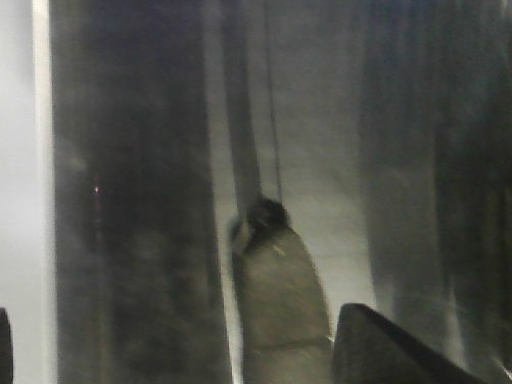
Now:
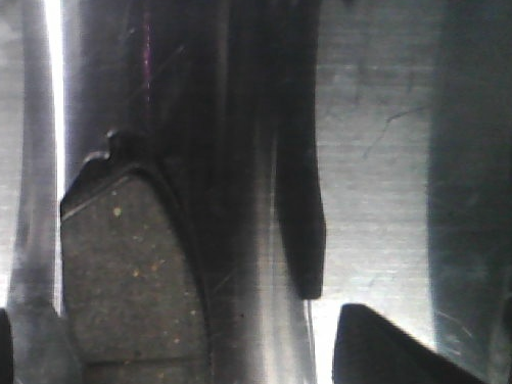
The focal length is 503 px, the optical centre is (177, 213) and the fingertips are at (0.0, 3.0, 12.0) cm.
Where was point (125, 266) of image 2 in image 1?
[282, 283]
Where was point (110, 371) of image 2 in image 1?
[274, 353]
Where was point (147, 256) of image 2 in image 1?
[296, 277]
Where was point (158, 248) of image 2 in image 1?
[301, 270]
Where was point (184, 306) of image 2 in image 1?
[317, 304]
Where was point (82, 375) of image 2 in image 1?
[255, 358]
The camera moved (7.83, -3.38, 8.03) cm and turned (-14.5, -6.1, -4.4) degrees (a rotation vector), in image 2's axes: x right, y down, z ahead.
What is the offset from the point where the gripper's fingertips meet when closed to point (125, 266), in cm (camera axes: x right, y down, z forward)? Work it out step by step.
Same point in image 1: (282, 283)
Lens distortion: small
Without the rotation = (282, 283) rotated by (14.5, 6.1, 4.4) degrees = (338, 165)
Parallax in x = 338 − 125 = 213 px
Pixels from centre = 338 − 177 = 161 px
Depth = (focal length × move right − pixels from centre × move ahead) ÷ parallax = (503 × 7.83 − 161 × 8.03) ÷ 213 = (3938.49 − 1292.83) ÷ 213 = 2645.66 ÷ 213 = 12.4 cm
Right of the camera = (x − centre x) × depth ÷ focal length = (125 − 177) × 12.4 ÷ 503 = -1.3 cm
Down from the camera = (y − centre y) × depth ÷ focal length = (266 − 213) × 12.4 ÷ 503 = 1.3 cm
Offset = (right, down, depth) − fingertips = (-1.3, 1.3, 12.4) − (0.0, 3.0, 12.0) = (-1.3, -1.7, 0.4) cm
Between the fingers? maybe
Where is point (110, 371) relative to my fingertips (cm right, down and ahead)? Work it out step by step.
Same point in image 1: (274, 353)
Lens distortion: small
Without the rotation = (274, 353) rotated by (14.5, 6.1, 4.4) degrees = (320, 233)
Parallax in x = 320 − 110 = 210 px
Pixels from centre = 320 − 177 = 143 px
Depth = (focal length × move right − pixels from centre × move ahead) ÷ parallax = (503 × 7.83 − 143 × 8.03) ÷ 210 = (3938.49 − 1148.29) ÷ 210 = 2790.2 ÷ 210 = 13.3 cm
Right of the camera = (x − centre x) × depth ÷ focal length = (110 − 177) × 13.3 ÷ 503 = -1.8 cm
Down from the camera = (y − centre y) × depth ÷ focal length = (371 − 213) × 13.3 ÷ 503 = 4.2 cm
Offset = (right, down, depth) − fingertips = (-1.8, 4.2, 13.3) − (0.0, 3.0, 12.0) = (-1.8, 1.2, 1.3) cm
Between the fingers? maybe
